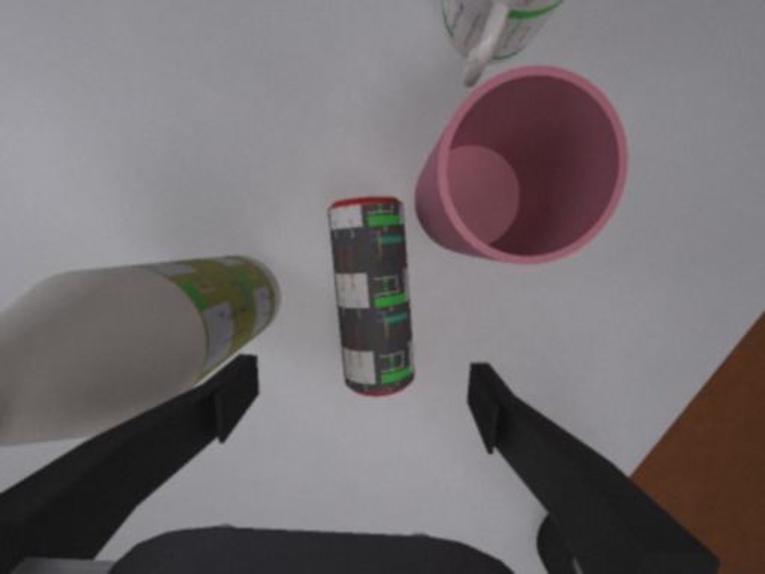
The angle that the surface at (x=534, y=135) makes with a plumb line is 1°.
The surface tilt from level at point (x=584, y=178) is 90°.
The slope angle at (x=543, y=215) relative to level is 89°.
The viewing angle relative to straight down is 8°.
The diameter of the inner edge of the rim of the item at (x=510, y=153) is 3 in.
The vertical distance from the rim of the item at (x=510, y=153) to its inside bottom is 4 in.
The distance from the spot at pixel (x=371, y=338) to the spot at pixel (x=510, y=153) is 7 in.
